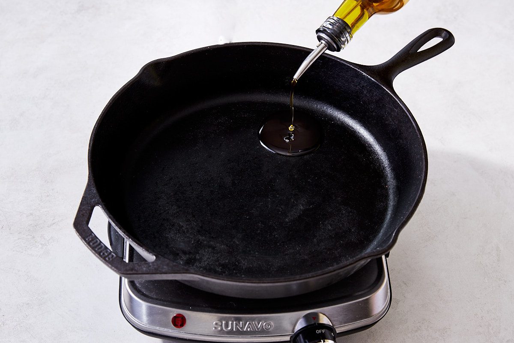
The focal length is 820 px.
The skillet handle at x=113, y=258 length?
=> Approx. 9.2 centimetres.
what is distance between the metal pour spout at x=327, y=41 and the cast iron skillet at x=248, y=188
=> Approx. 14.6 centimetres.
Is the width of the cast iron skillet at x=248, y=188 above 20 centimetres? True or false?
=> True.
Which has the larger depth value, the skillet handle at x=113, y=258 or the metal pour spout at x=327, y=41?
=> The metal pour spout.
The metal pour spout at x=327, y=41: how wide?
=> Approx. 2.6 centimetres.
